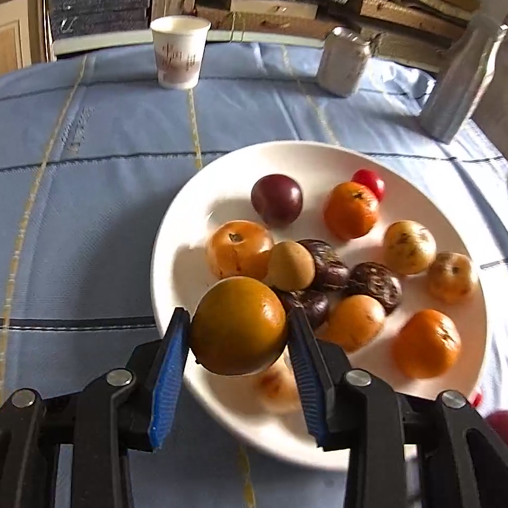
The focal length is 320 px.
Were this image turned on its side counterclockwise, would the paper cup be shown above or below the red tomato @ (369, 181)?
Below
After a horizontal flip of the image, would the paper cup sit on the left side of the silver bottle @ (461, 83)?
No
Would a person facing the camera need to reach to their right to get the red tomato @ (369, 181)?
No
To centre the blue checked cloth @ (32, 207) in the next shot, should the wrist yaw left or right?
Left
